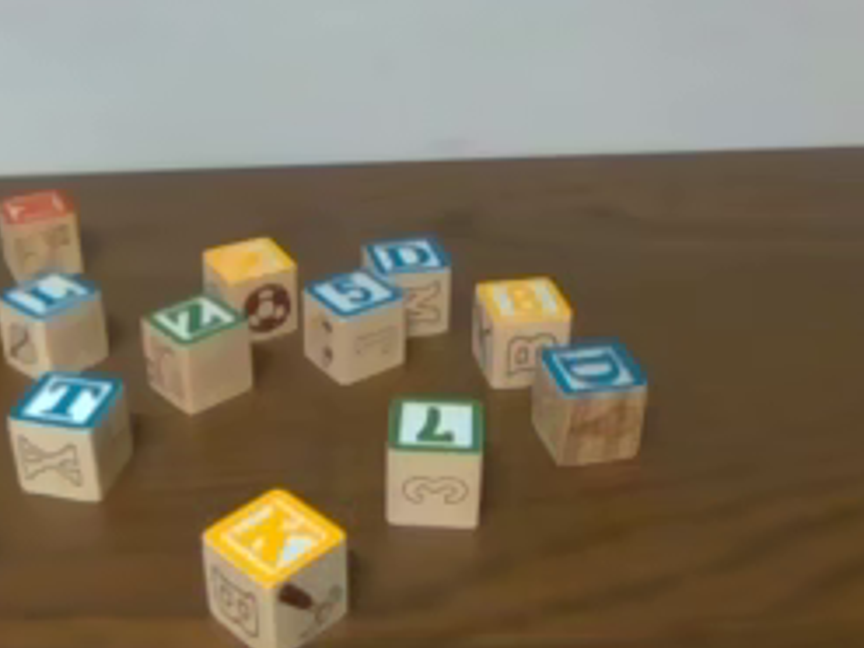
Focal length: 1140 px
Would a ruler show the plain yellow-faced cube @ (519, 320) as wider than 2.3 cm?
yes
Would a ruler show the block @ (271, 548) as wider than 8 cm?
no
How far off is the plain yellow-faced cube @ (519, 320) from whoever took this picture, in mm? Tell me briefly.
The depth of the plain yellow-faced cube @ (519, 320) is 419 mm.
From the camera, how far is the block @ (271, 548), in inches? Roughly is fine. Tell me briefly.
Relative to the camera, the block @ (271, 548) sits at a depth of 12 in.
